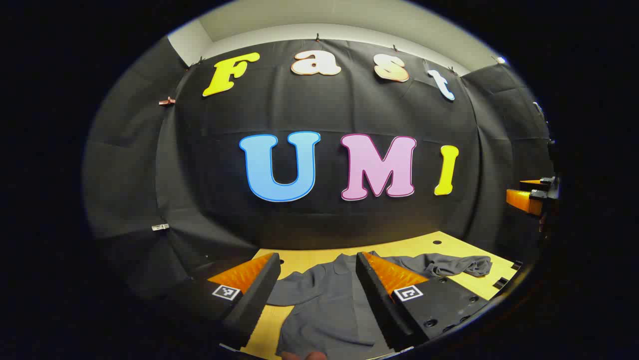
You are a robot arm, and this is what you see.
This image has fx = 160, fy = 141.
<question>Tell me the distance between the camera and the surface at [200, 244]. I need it in centimeters. Use a full sentence.</question>
<answer>The image puts the surface at [200, 244] at a depth of 59.5 cm.</answer>
<question>Estimate the camera's range to the surface at [319, 114]. I need it in centimeters. Use a full sentence.</question>
<answer>The scene depth at the surface at [319, 114] is 59.8 cm.</answer>
<question>Please report the distance between the lens and the surface at [334, 98]. I need it in centimeters. Use a full sentence.</question>
<answer>The camera sees the surface at [334, 98] at a depth of 58.7 cm.</answer>
<question>does the surface at [430, 170] sit further than 30 cm away from the lens
Return a boolean.</question>
<answer>true</answer>
